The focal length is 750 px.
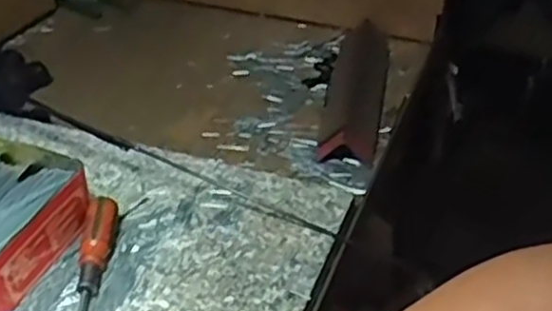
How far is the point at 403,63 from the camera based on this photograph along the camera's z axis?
2.790ft

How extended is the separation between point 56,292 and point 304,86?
366 mm

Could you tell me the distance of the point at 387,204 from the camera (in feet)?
5.615

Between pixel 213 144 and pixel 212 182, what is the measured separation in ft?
0.342

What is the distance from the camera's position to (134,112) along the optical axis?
77.2cm

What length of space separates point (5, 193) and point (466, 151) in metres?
1.209

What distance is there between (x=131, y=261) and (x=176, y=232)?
0.142 feet

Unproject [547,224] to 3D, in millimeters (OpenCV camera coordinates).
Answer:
(641, 163, 1738)

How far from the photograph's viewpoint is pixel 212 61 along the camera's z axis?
32.55 inches

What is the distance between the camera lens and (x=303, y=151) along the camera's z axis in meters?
0.690

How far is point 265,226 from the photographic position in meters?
0.574

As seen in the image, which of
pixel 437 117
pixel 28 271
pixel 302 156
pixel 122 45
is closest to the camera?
pixel 28 271

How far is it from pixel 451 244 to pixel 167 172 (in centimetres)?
125.2

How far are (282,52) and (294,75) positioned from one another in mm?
53

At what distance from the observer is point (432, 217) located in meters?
1.720

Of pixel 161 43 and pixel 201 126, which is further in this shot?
pixel 161 43

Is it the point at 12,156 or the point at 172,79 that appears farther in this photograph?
the point at 172,79

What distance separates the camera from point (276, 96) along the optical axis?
0.773 meters

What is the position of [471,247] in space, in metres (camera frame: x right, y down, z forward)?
(0.465, 0.219, 1.758)

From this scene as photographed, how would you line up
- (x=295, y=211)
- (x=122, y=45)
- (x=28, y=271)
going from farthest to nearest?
(x=122, y=45) > (x=295, y=211) > (x=28, y=271)

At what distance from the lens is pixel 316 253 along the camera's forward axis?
54.8 cm

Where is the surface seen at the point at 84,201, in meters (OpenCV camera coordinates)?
(-0.143, 0.034, 0.564)

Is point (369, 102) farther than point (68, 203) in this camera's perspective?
Yes
